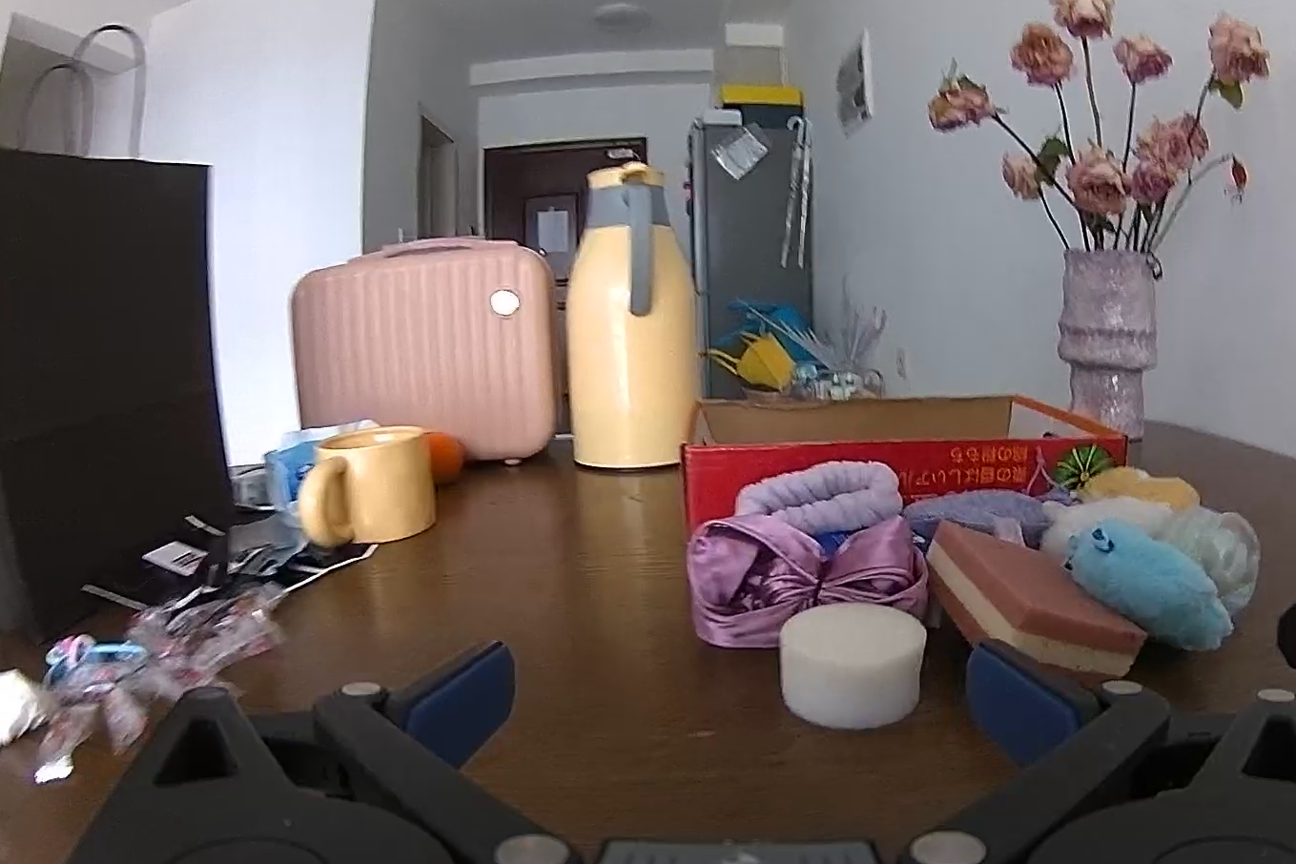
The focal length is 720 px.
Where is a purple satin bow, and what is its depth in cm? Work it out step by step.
Pixel: (755, 570)
Edges: (689, 582), (927, 582)
Span in the image = 927 - 689 = 238 px
Physical span ≈ 11.1 cm
Depth = focal length × physical span / span in the image = 720 × 11.1 / 238 = 33.6 cm
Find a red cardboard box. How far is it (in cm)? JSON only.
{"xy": [940, 445], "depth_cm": 47.3}
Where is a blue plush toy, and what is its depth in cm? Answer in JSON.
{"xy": [1121, 565], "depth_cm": 28.7}
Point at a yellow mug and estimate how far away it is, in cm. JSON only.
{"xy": [368, 488], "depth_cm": 48.7}
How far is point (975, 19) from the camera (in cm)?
142.7
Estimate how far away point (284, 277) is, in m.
2.506
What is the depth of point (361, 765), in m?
0.070
